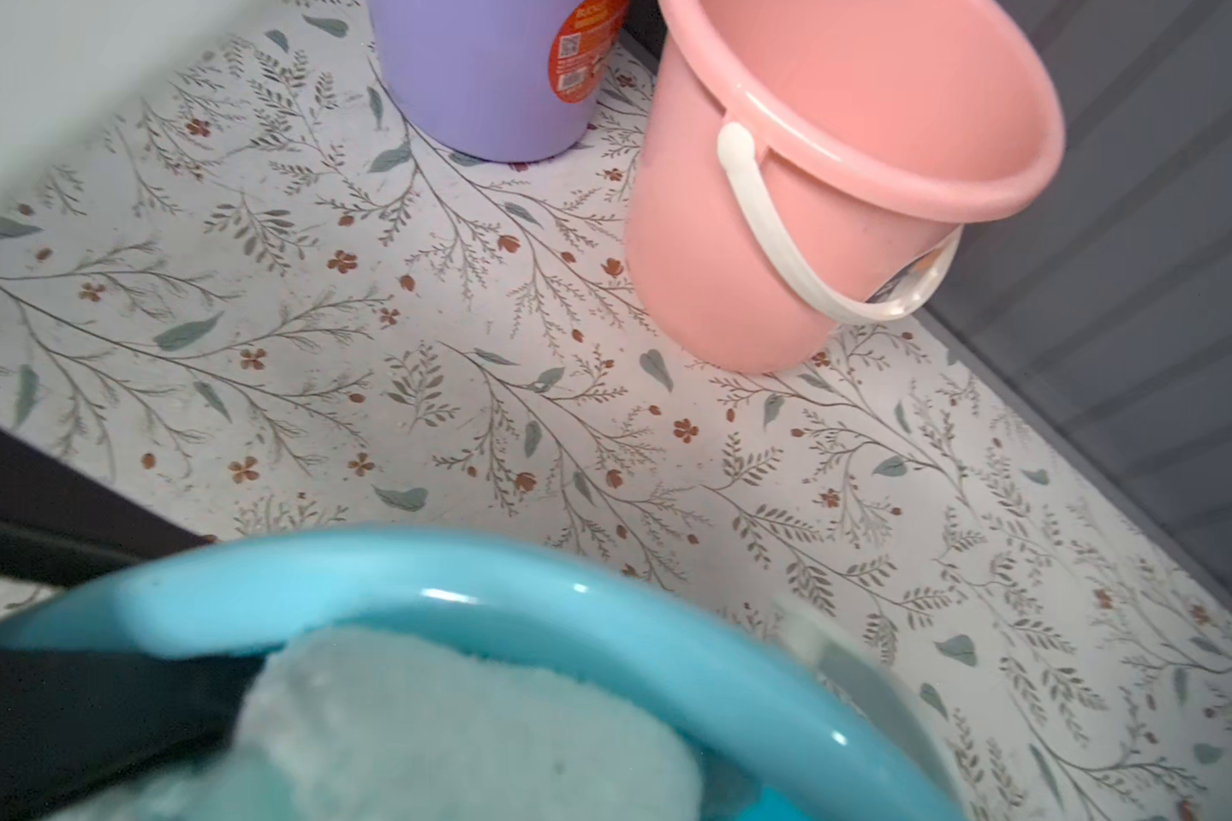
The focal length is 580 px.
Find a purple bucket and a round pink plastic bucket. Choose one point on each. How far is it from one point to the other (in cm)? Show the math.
Purple bucket: pixel (497, 29), depth ≈ 33.6 cm
Round pink plastic bucket: pixel (845, 93), depth ≈ 38.1 cm
Difference in the image plane ≈ 21.9 cm
Depth difference = 38.1 - 33.6 = 4.5 cm
Straight-line distance = sqrt(difference in the image plane^2 + depth difference^2) = sqrt(21.9^2 + 4.5^2) = 22.4 cm
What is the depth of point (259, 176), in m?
0.367
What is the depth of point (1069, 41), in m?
0.380
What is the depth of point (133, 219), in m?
0.332
